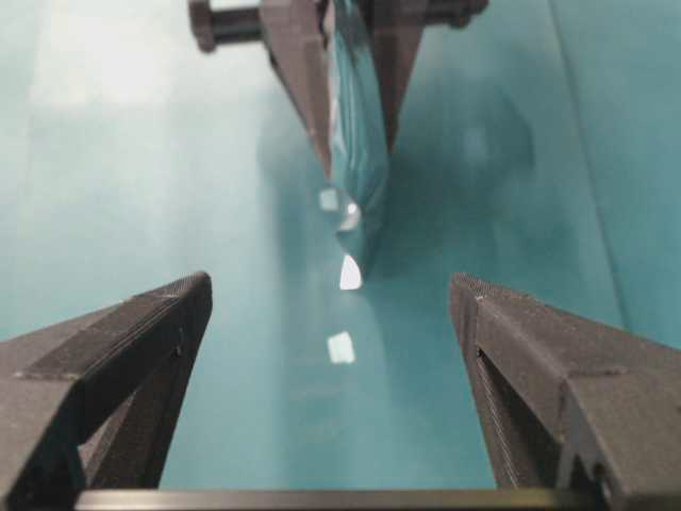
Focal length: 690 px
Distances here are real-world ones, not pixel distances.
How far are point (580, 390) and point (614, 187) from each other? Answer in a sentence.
I'd say 7.1 inches.
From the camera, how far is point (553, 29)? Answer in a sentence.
Its depth is about 10.6 inches.
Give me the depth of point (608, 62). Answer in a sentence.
Point (608, 62) sits about 10.3 inches away.
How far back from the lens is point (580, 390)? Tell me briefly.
About 3.3 inches from the camera.
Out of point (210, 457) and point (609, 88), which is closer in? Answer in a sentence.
That's point (210, 457).
